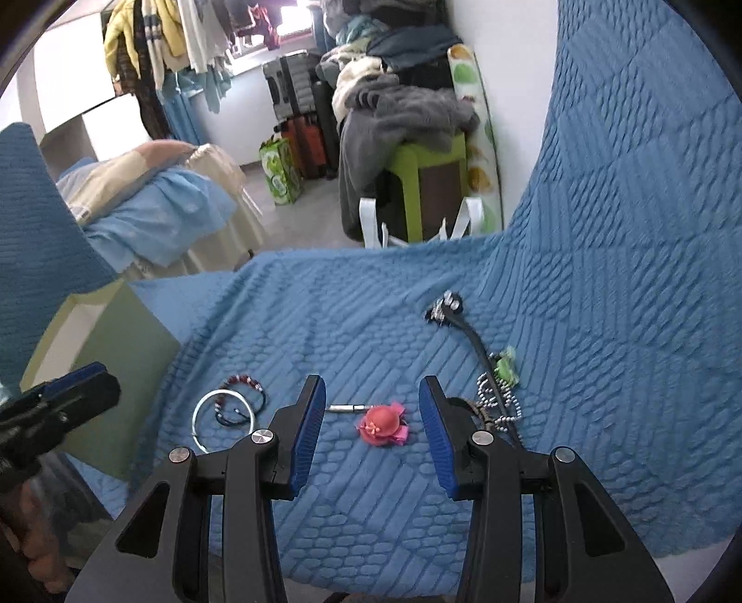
Confirm or deny: the pink hat clip is wider than 2 centimetres. -> yes
Who is nearer to the camera, the pink hat clip or the blue quilt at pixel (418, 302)? -> the pink hat clip
So how far away from us is the green stool in this picture? -> approximately 64.6 centimetres
How far is the blue quilt to the green stool at pixel (412, 197)? -> approximately 45.1 centimetres
